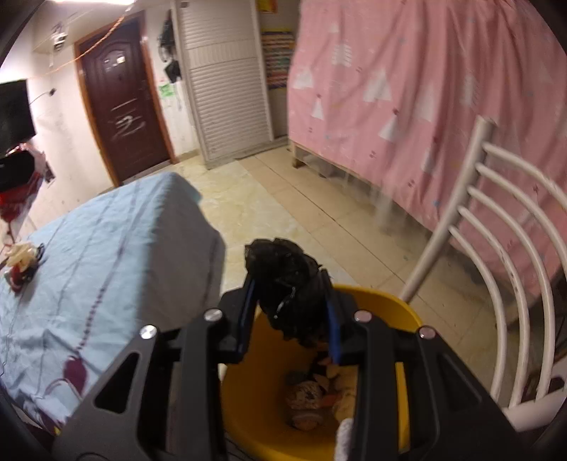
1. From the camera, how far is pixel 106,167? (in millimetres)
around 1870 mm
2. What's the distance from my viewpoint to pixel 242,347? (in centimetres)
around 6.7 cm
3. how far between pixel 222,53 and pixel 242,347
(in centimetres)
around 216.4 cm
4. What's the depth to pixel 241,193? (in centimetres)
around 164.4 cm
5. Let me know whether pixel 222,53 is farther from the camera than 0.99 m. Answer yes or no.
yes
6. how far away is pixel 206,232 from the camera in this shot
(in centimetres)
around 34.8 cm
